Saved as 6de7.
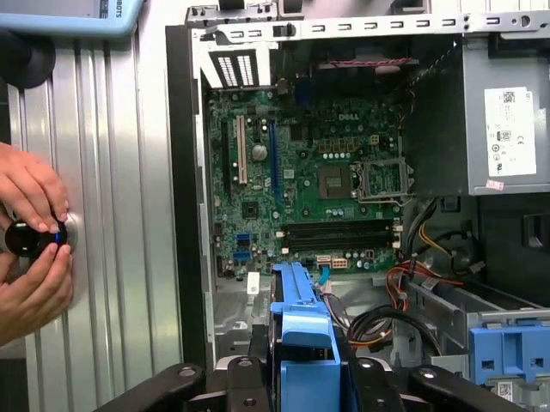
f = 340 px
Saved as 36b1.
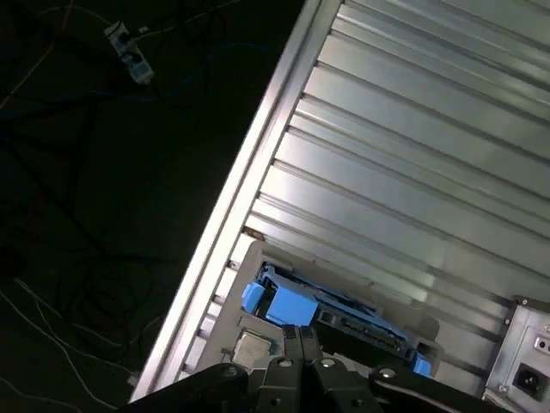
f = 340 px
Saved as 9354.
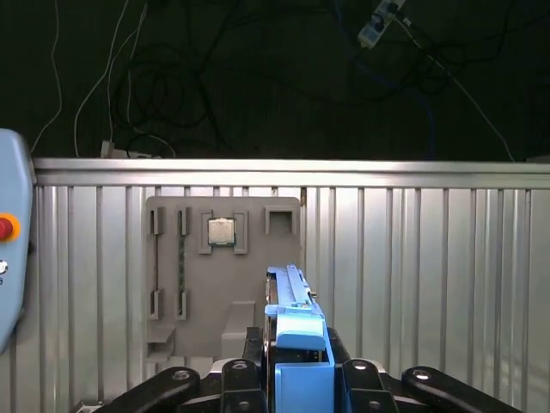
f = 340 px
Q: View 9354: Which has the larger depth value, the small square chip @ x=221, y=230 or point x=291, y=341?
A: the small square chip @ x=221, y=230
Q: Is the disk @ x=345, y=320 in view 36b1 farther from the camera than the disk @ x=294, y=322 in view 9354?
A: yep
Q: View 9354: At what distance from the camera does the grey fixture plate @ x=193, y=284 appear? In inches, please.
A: 17.9 inches
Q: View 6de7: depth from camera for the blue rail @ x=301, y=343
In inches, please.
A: 4.7 inches
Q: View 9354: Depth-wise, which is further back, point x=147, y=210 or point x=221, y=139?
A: point x=221, y=139
